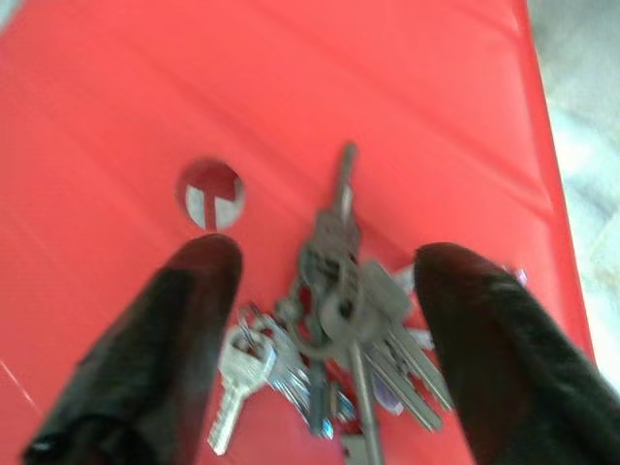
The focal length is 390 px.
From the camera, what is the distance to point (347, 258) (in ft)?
0.45

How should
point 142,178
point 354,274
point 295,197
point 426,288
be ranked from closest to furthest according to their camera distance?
point 426,288 < point 354,274 < point 295,197 < point 142,178

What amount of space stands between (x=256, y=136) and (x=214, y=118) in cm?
2.3

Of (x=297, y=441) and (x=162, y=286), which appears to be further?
(x=297, y=441)

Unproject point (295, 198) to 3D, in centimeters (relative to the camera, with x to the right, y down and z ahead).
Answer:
(-0.5, -1.2, 15.5)

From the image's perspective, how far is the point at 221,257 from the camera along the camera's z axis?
0.284 feet

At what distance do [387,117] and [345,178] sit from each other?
0.03 m

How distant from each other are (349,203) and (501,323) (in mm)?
85

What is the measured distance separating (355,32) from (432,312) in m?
0.12

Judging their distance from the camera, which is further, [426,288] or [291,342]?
[291,342]

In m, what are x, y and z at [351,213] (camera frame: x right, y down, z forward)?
(0.015, -0.005, 0.144)

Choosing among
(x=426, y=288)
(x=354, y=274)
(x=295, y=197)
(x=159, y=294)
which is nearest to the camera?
(x=159, y=294)

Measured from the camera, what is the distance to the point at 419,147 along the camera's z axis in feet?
0.48

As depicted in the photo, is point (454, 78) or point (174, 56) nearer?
point (454, 78)

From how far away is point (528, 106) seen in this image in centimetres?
14.4

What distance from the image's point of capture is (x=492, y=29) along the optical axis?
15.1 centimetres

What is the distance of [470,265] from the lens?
7.9 cm

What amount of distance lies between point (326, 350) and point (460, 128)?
9.5 cm

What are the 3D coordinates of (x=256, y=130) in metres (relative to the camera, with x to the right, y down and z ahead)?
(-0.023, -0.041, 0.166)

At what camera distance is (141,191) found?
175 mm

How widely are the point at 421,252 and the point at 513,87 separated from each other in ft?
0.29

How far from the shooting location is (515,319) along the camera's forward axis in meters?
0.06

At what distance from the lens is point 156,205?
172 millimetres
